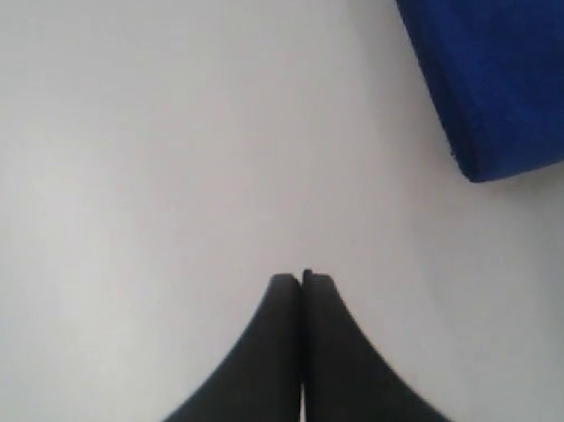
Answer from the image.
| the spot at pixel (18,28) distance to camera | 0.234 metres |
| line length the spot at pixel (270,51) to the spot at pixel (65,123) | 0.095 metres |
| the spot at pixel (376,36) depth from viewpoint | 0.238 metres |
| the spot at pixel (270,51) depth value | 0.238 metres |
| estimated depth of the spot at pixel (65,123) | 0.239 metres |
| the spot at pixel (538,264) distance from lens | 0.249 metres |
| the spot at pixel (444,186) depth value | 0.246 metres |
| viewer distance to the spot at pixel (91,280) | 0.246 metres |
